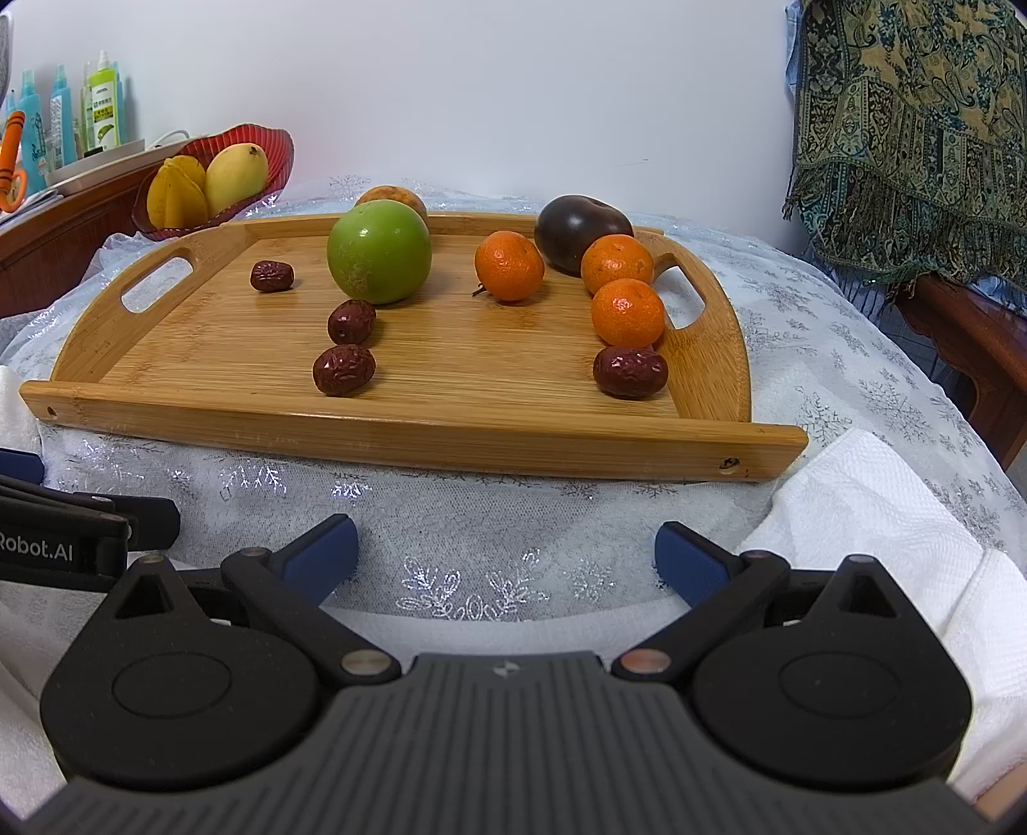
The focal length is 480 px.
Query: If a robot mixed up left and right and fetched what it thought was the right one of the dark purple fruit at pixel [626, 372] and the green apple in this image, which would it bring, the green apple or the dark purple fruit at pixel [626, 372]?
Result: The green apple.
Query: If held right in front of the wrist camera, which would block more of the view, the dark purple fruit at pixel [626, 372] or the green apple?
Result: The green apple.
Query: If this picture were rotated 90 degrees counterclockwise, which of the green apple or the dark purple fruit at pixel [626, 372] would be further left?
Result: The green apple.
Query: Suppose the frame gets spun around a half turn. Would the green apple then be to the left or right of the dark purple fruit at pixel [626, 372]?
Result: Right.
Query: On a crowded shelf, which would be easier to squeeze into a gap, the green apple or the dark purple fruit at pixel [626, 372]?
Result: The dark purple fruit.
